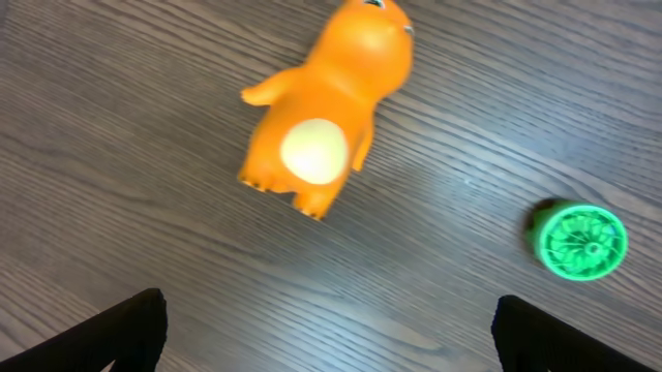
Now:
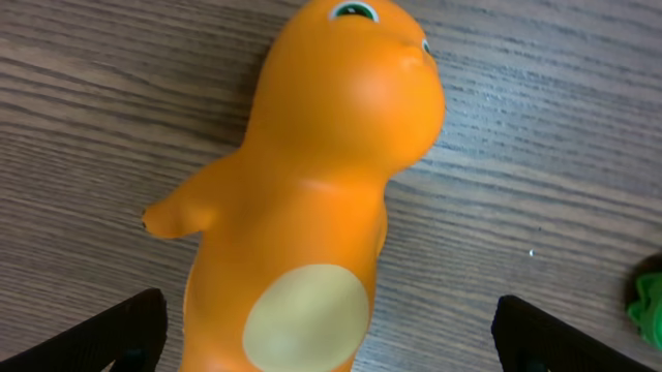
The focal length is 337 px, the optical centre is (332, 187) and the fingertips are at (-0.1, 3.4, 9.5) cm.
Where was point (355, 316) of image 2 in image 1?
[339, 156]
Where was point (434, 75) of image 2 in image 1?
[407, 40]
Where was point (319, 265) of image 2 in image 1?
[327, 121]
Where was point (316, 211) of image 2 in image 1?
[333, 96]
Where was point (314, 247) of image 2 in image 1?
[328, 112]
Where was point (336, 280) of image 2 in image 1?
[335, 131]
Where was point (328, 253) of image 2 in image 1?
[333, 118]
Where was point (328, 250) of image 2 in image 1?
[334, 116]
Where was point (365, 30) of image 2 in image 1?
[375, 11]
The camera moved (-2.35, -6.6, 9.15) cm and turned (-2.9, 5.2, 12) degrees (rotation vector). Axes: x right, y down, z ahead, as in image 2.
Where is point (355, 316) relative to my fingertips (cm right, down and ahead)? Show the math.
Same point in image 1: (339, 156)
Lens distortion: small
Without the rotation = (339, 156) rotated by (2.9, -5.2, -12) degrees = (300, 141)
Parallax in y = 141 − 316 = -175 px
Pixels from centre = 141 − 187 = -46 px
Depth = (focal length × move down − pixels from centre × move ahead) ÷ parallax = (337 × (-6.6) − (-46) × 9.15) ÷ (-175) = (-2224.2 − (-420.9)) ÷ (-175) = -1803.3 ÷ (-175) = 10.3 cm
Right of the camera = (x − centre x) × depth ÷ focal length = (355 − 332) × 10.3 ÷ 337 = 0.7 cm
Down from the camera = (y − centre y) × depth ÷ focal length = (316 − 187) × 10.3 ÷ 337 = 3.9 cm
From the fingertips = (right, down, depth) − fingertips = (0.7, 3.9, 10.3) − (-0.1, 3.4, 9.5) = (0.8, 0.5, 0.8) cm
Between the fingers? yes
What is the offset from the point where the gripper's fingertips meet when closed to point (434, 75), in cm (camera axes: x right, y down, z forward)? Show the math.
Same point in image 1: (407, 40)
Lens distortion: small
Without the rotation = (407, 40) rotated by (2.9, -5.2, -12) degrees = (343, 12)
Parallax in x = 343 − 434 = -91 px
Pixels from centre = 343 − 332 = 11 px
Depth = (focal length × move right − pixels from centre × move ahead) ÷ parallax = (337 × (-2.35) − 11 × 9.15) ÷ (-91) = (-791.95 − 100.65) ÷ (-91) = -892.6 ÷ (-91) = 9.8 cm
Right of the camera = (x − centre x) × depth ÷ focal length = (434 − 332) × 9.8 ÷ 337 = 3.0 cm
Down from the camera = (y − centre y) × depth ÷ focal length = (75 − 187) × 9.8 ÷ 337 = -3.3 cm
From the fingertips = (right, down, depth) − fingertips = (3.0, -3.3, 9.8) − (-0.1, 3.4, 9.5) = (3.1, -6.7, 0.3) cm
Between the fingers? no
